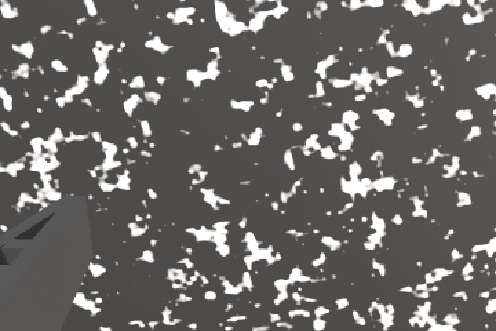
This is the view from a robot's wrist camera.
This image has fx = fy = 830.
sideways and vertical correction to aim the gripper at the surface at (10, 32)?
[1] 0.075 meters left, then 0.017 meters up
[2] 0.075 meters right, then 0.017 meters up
[1] 0.075 meters left, then 0.017 meters up

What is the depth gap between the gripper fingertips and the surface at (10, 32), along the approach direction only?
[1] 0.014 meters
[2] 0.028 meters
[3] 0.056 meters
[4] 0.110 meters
[3] 0.056 meters

